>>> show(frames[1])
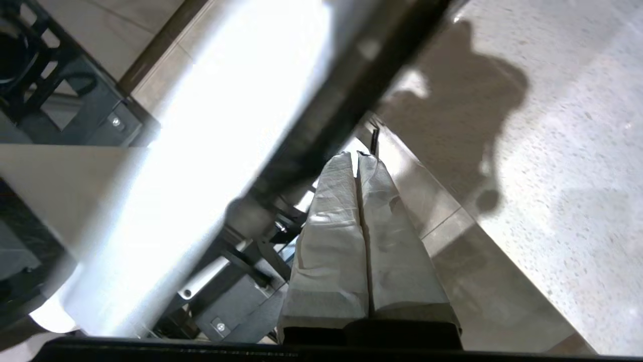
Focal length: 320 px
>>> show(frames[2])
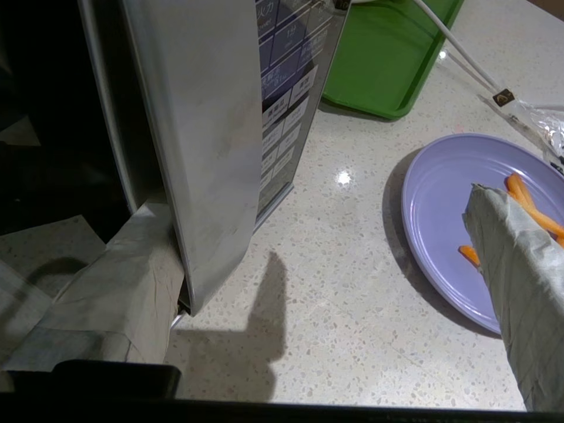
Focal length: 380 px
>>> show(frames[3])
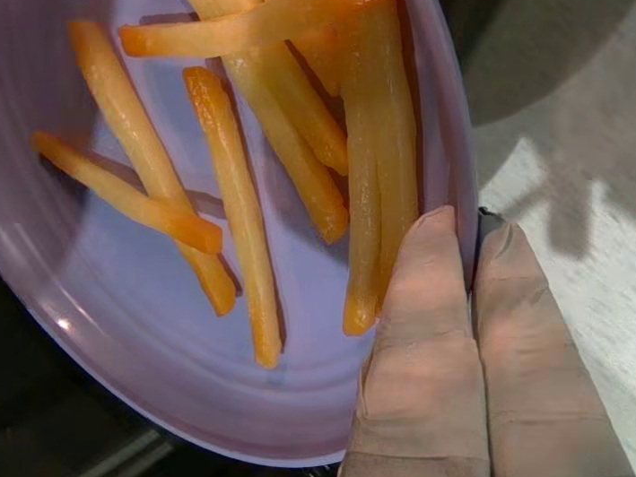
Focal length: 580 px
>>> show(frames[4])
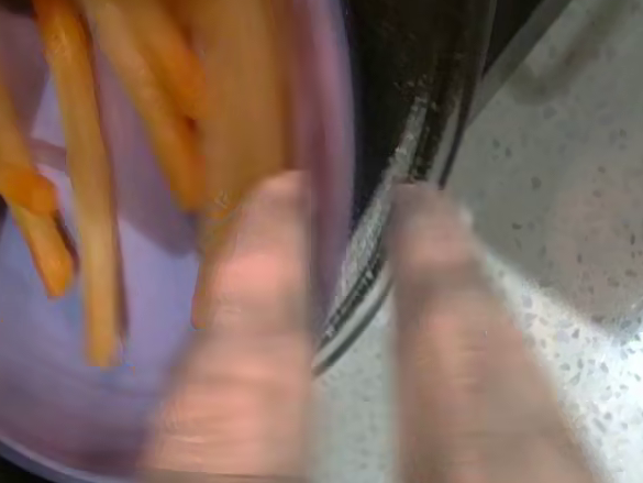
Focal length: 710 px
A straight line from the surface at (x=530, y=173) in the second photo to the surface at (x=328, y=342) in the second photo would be 10.6 inches long.
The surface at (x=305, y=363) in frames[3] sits 6.7 inches from the camera.
